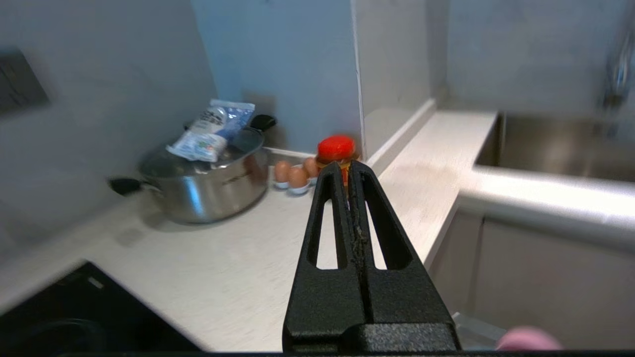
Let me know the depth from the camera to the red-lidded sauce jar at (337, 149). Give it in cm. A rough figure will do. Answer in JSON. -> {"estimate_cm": 59}
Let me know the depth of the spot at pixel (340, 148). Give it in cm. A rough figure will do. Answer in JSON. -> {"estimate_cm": 59}
